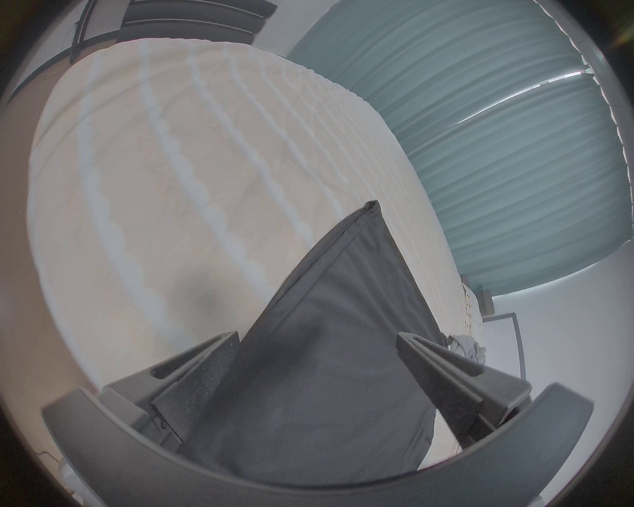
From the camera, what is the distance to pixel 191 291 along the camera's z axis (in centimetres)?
10.4

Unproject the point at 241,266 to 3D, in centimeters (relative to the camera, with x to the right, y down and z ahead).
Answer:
(-6.1, 1.0, 13.4)

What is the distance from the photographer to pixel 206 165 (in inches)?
5.17

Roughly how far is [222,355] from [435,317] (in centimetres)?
56.5

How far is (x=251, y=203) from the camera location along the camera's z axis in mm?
155

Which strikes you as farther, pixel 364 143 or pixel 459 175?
pixel 459 175

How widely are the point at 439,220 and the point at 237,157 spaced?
1.670 metres

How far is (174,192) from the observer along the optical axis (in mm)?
109

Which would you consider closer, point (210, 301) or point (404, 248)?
point (210, 301)

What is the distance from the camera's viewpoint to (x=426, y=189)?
1254mm

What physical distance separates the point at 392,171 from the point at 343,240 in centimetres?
47.2

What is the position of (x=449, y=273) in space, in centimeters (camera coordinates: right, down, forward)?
(72.2, 10.7, 78.3)

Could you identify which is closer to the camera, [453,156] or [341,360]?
[341,360]

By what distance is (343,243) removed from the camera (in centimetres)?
22.3

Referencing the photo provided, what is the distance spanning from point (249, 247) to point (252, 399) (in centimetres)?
12.3

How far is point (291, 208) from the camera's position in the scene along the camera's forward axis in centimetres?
18.7

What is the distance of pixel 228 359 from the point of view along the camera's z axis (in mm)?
78

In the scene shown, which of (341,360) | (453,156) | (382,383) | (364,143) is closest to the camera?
(341,360)

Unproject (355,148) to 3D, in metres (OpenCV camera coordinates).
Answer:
(0.098, -0.261, 0.377)

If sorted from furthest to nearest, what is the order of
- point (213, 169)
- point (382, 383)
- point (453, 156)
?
point (453, 156)
point (382, 383)
point (213, 169)

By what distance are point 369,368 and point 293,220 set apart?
20.3 cm

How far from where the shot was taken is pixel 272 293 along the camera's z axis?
0.478 feet

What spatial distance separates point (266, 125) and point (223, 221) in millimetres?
165
